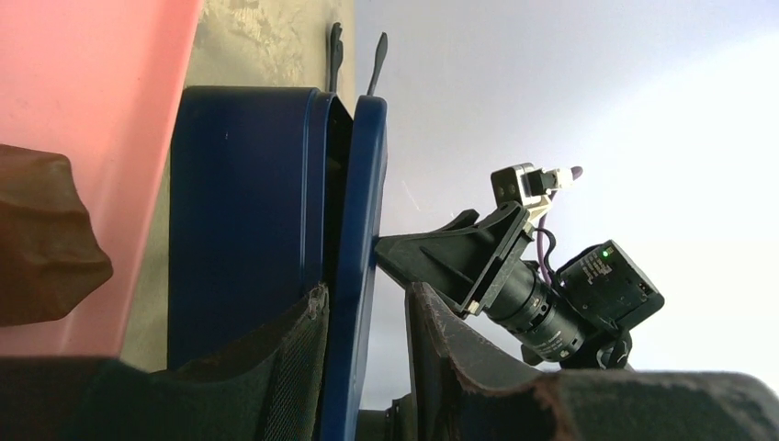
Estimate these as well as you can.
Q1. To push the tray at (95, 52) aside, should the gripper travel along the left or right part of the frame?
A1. left

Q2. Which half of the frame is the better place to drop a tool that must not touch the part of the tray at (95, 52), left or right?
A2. right

